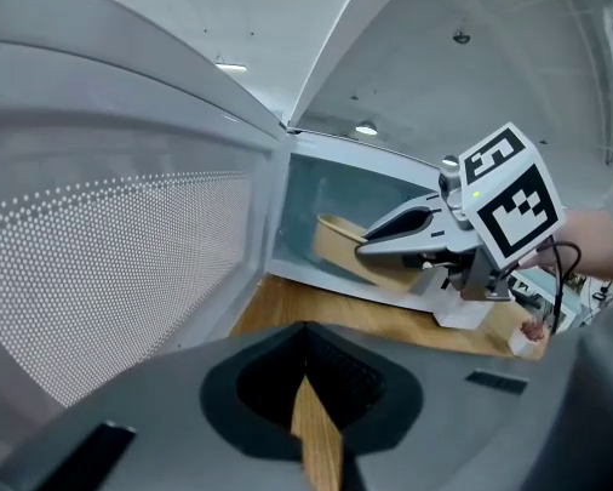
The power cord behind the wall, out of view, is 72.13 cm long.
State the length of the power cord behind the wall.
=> 72.13 cm
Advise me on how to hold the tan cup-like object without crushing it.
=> Grip its sides gently and evenly.
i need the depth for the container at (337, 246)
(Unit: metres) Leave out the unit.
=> 0.222
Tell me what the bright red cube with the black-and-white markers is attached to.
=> The cube with the black-and-white markers is white, not red, and it is attached to a grey gripper.
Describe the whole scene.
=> The view looks out past a white perforated panel on the left, with what looks like an open appliance door beyond it. A grey gripper topped with a white, marker-covered cube holds a tan cup-like object above a wooden surface. A hand is partly visible at the right, and ceiling lights hang overhead.
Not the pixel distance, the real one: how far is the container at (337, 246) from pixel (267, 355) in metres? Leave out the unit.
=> 0.164
